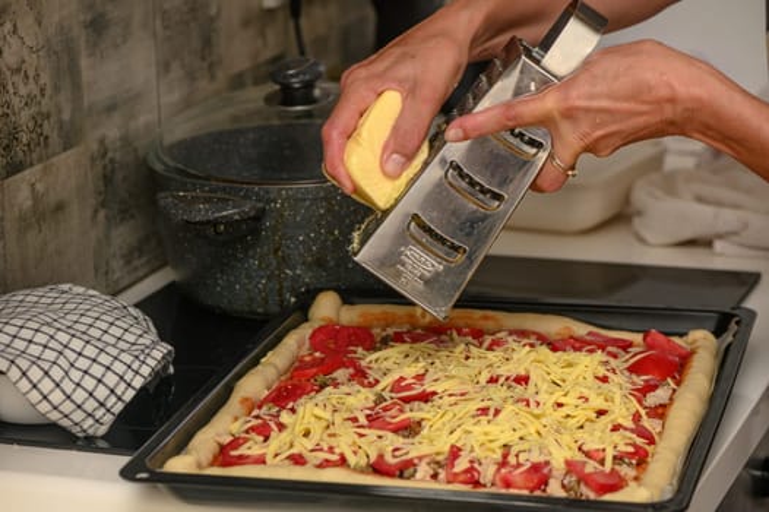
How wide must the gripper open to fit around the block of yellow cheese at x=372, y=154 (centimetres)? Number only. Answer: 6.0
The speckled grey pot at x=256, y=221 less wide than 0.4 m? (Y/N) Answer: Y
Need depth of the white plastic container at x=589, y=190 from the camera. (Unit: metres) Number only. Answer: 2.169
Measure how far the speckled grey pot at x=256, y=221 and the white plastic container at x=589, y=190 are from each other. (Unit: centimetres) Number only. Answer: 44.6
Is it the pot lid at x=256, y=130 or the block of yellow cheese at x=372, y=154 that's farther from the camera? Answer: pot lid
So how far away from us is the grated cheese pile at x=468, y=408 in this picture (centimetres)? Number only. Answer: 163.0
